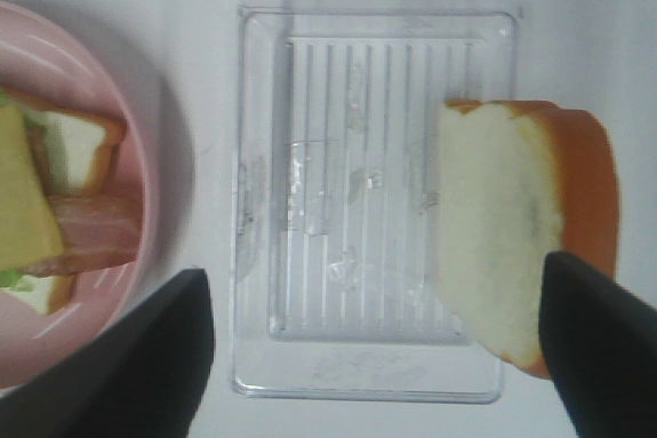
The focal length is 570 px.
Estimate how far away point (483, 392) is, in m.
0.327
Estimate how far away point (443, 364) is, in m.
0.327
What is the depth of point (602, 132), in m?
0.198
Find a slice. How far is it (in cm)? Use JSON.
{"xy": [513, 232], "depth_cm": 21.5}
